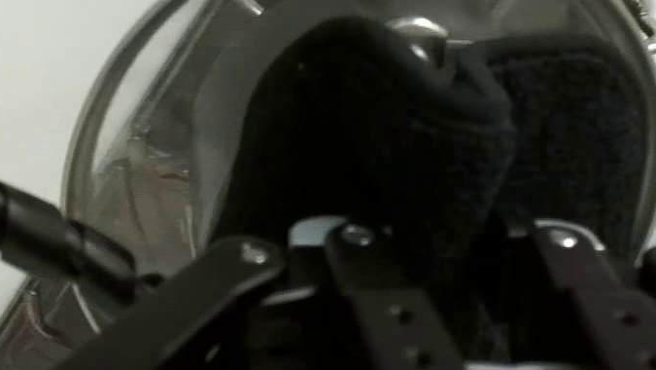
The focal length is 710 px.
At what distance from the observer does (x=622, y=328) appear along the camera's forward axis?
100mm

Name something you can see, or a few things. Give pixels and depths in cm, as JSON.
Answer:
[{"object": "folded black cloth pot holder", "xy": [361, 152], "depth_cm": 14.7}]

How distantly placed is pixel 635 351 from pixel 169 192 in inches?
12.46

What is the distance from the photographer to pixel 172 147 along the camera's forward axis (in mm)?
374

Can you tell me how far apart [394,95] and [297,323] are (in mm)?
49

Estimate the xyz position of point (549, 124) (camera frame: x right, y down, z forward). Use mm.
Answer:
(48, -14, 159)

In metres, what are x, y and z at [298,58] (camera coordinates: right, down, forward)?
(-0.006, -0.027, 0.152)

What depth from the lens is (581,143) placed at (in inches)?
6.40

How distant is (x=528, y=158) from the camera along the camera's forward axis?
0.160m

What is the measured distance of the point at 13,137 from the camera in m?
0.353

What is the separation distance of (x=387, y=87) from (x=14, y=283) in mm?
340

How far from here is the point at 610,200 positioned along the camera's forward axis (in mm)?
169

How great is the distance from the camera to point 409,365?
89 mm

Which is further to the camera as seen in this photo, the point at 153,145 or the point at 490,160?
the point at 153,145

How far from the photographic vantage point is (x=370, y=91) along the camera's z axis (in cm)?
14.4

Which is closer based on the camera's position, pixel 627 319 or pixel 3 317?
pixel 627 319

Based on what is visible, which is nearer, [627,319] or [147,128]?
[627,319]
